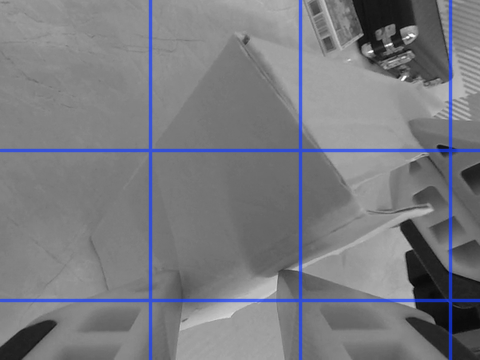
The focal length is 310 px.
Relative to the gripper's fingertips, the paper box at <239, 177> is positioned 0.2cm to the right, 3.9cm up and 0.4cm back.
